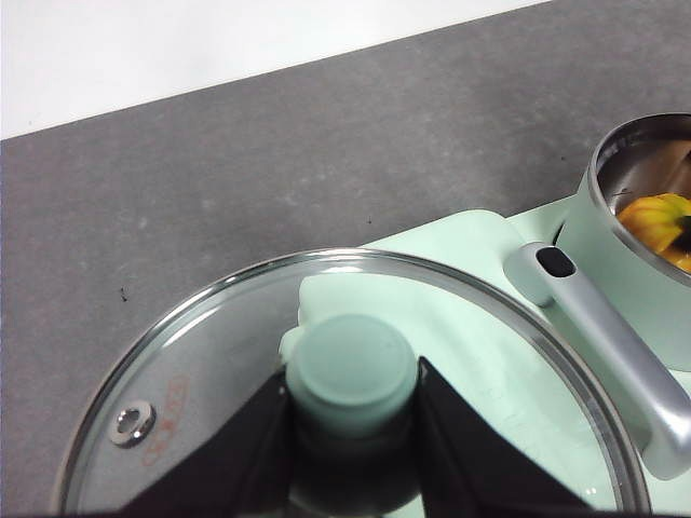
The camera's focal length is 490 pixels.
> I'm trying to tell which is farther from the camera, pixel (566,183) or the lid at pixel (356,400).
pixel (566,183)
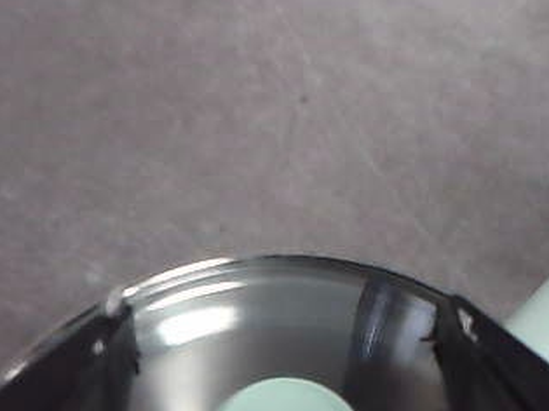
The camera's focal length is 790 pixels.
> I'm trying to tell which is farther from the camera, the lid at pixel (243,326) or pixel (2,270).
pixel (2,270)
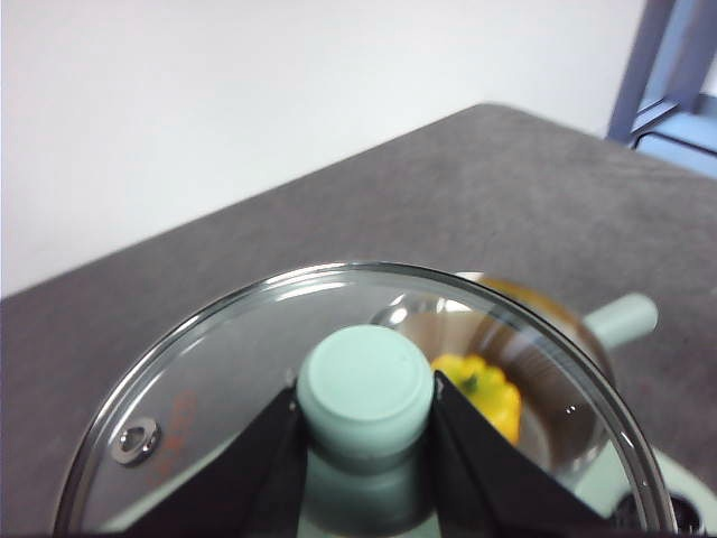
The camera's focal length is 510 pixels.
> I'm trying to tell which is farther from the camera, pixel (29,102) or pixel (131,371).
pixel (29,102)
